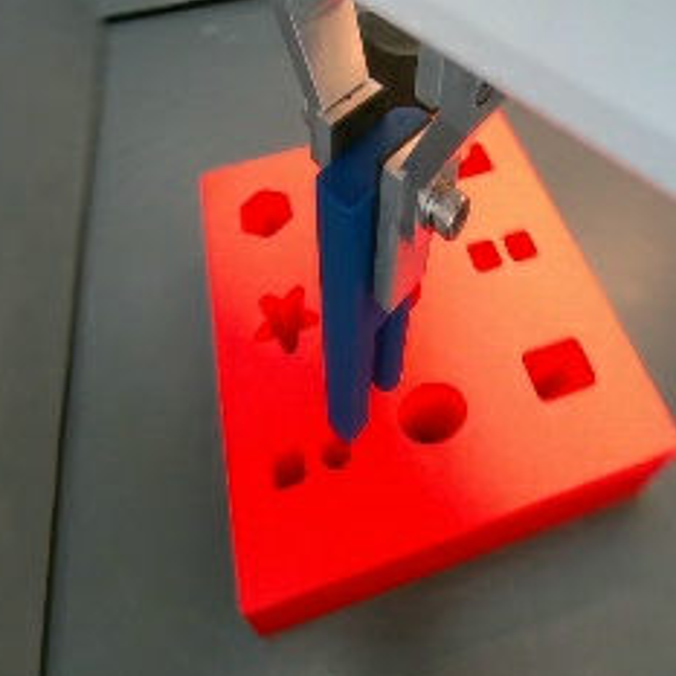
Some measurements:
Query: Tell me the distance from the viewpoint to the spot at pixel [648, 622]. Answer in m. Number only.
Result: 0.236
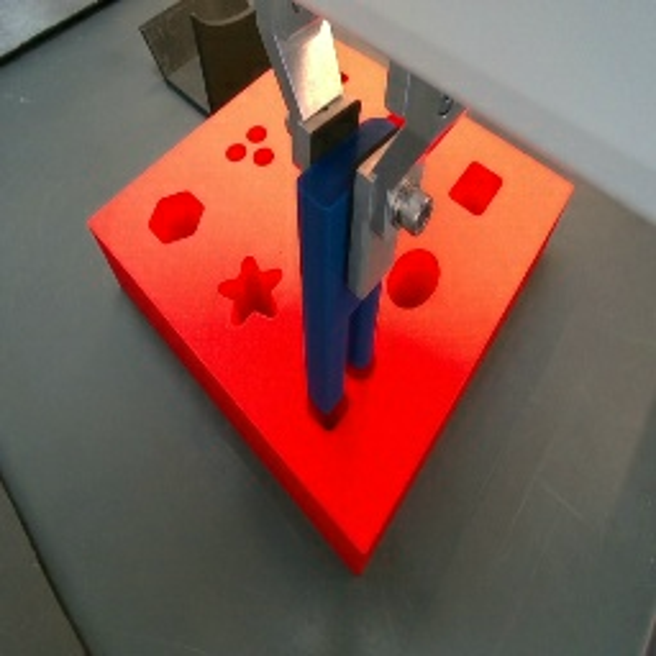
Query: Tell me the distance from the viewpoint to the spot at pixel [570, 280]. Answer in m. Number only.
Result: 0.293
